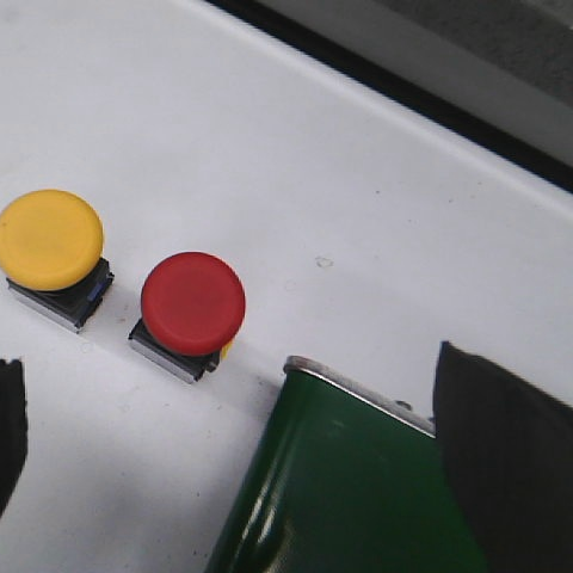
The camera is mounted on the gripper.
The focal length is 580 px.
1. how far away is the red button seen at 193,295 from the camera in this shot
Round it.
about 0.21 metres
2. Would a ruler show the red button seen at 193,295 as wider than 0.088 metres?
no
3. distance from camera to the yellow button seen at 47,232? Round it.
about 0.21 metres
